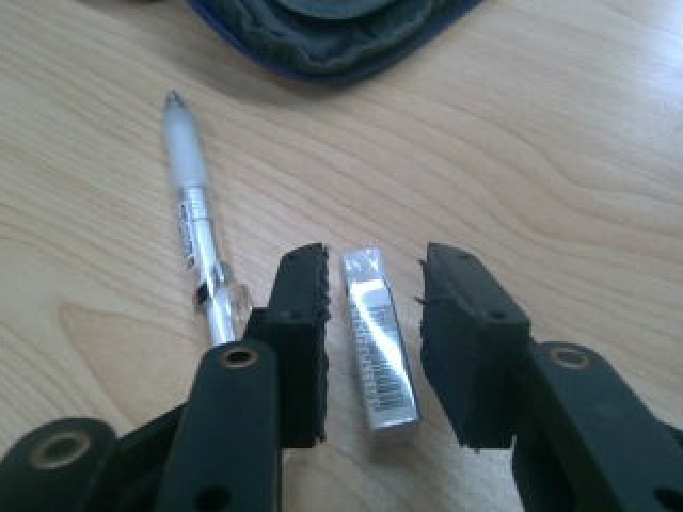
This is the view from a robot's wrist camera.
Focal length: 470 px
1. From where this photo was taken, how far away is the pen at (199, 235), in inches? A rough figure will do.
About 5 inches.
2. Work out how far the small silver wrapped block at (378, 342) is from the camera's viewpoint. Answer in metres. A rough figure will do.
Its depth is about 0.10 metres.
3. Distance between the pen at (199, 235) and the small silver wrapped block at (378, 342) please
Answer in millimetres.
It comes to 61 millimetres.
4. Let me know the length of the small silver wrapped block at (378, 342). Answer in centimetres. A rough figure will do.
4 centimetres.
